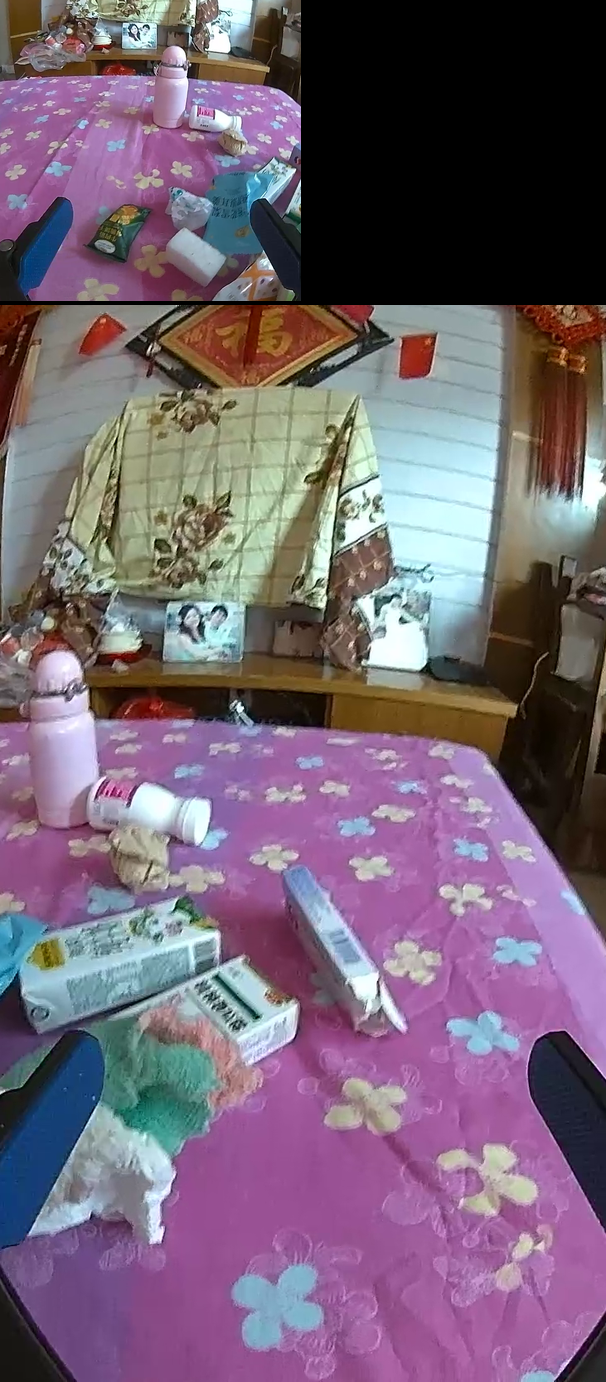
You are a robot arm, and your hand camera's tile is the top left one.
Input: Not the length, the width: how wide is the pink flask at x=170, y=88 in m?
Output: 0.068 m.
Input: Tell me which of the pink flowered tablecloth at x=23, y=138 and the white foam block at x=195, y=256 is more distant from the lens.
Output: The pink flowered tablecloth.
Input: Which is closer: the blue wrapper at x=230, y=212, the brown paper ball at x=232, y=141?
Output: The blue wrapper.
